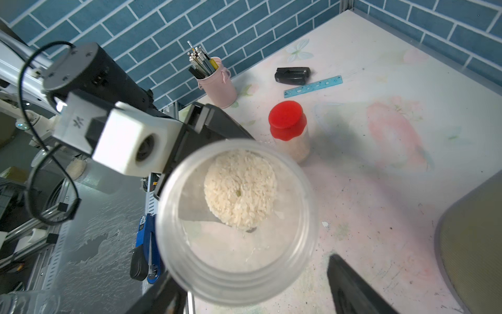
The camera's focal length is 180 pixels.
Lining up the fingers on the red-capped jar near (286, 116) means moving them 5.9 centimetres to the right and 1.4 centimetres up.
The approach depth from the fingertips to the red-capped jar is about 26.7 centimetres.
